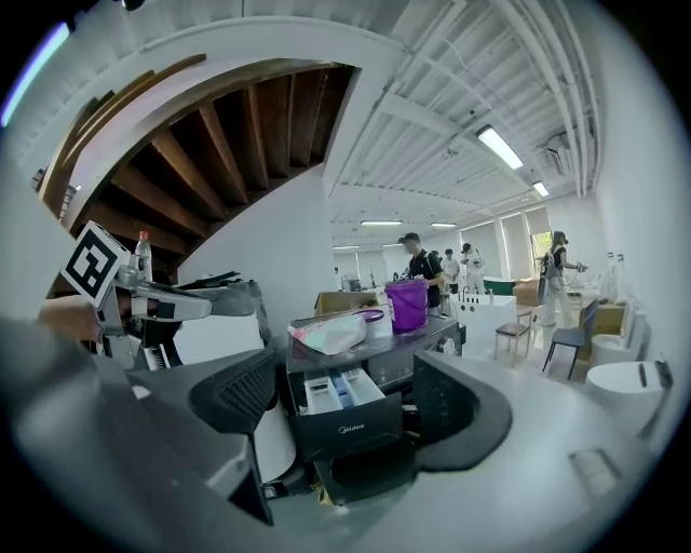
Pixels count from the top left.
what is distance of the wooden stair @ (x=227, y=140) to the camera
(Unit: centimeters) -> It's about 80.0 cm away.
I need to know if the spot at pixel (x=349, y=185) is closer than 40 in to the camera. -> No.
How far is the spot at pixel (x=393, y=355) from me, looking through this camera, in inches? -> It's 15.9 in away.
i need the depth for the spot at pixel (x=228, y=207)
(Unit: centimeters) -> Around 141.4 cm.
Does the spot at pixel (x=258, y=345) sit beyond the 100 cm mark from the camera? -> No.
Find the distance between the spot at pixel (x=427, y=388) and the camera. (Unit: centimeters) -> Maybe 6.8 cm.
